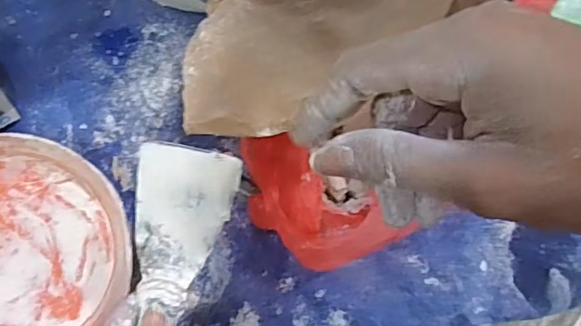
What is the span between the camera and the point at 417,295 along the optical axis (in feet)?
1.789

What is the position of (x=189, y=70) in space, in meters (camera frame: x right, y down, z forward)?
(-0.073, -0.066, 0.385)

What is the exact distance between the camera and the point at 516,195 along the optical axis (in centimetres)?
18.9

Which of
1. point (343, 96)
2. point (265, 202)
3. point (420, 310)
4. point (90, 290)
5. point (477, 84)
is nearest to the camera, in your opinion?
point (477, 84)

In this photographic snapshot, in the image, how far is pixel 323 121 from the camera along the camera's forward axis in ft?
0.775

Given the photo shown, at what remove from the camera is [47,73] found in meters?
0.487

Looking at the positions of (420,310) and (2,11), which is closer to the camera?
(2,11)

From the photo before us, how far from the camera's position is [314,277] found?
1.735ft

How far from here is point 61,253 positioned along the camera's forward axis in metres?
0.483

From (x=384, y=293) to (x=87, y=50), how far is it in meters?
0.362

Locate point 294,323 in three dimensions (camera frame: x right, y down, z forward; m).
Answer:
(0.001, 0.154, 0.526)

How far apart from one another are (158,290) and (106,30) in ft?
0.942

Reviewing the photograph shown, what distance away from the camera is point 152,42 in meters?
0.515

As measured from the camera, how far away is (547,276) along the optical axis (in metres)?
0.549

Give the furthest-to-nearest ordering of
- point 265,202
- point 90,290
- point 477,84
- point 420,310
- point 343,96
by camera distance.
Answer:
point 420,310 > point 90,290 > point 265,202 > point 343,96 > point 477,84

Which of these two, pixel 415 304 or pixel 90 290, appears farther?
pixel 415 304

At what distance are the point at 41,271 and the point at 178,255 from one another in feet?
0.736

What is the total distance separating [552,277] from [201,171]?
37.5cm

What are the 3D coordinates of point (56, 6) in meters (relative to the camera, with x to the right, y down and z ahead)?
(-0.221, -0.148, 0.490)

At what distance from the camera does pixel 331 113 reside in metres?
0.233

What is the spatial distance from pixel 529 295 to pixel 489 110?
42.6cm

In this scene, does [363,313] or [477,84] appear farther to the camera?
[363,313]

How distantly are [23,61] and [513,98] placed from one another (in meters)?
0.441
